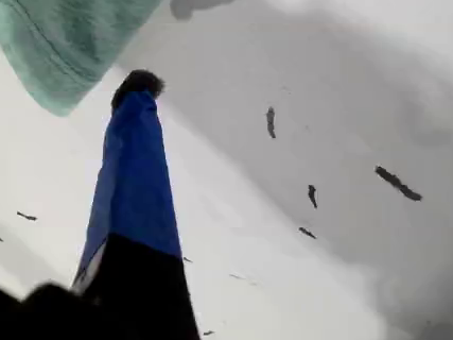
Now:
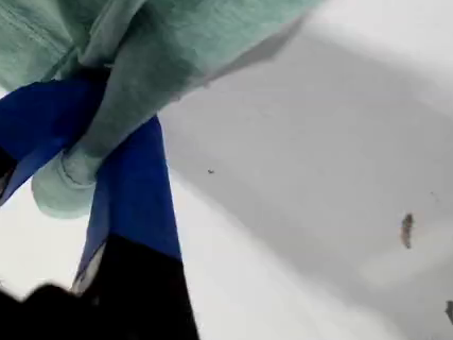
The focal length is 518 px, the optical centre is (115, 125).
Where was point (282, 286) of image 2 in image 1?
[203, 188]
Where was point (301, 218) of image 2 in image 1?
[210, 116]
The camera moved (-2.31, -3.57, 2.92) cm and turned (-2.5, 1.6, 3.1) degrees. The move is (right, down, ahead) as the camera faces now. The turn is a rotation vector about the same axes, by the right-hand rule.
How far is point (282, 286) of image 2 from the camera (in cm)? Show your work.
Same point in image 1: (203, 188)
Lens distortion: small
Without the rotation = (203, 188) rotated by (2.5, -1.6, -3.1) degrees = (190, 161)
Disparity in y = 161 - 286 = -125 px
Pixels from centre = 161 - 125 = 36 px
Depth = (focal length × move down - pixels from centre × move ahead) / disparity = (518 × (-3.57) - 36 × 2.92) / (-125) = (-1849.26 - 105.12) / (-125) = -1954.38 / (-125) = 15.6 cm
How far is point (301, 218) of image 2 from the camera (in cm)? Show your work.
Same point in image 1: (210, 116)
Lens distortion: small
Without the rotation = (210, 116) rotated by (2.5, -1.6, -3.1) degrees = (194, 89)
Disparity in y = 89 - 218 = -129 px
Pixels from centre = 89 - 125 = -36 px
Depth = (focal length × move down - pixels from centre × move ahead) / disparity = (518 × (-3.57) - (-36) × 2.92) / (-129) = (-1849.26 - (-105.12)) / (-129) = -1744.14 / (-129) = 13.5 cm
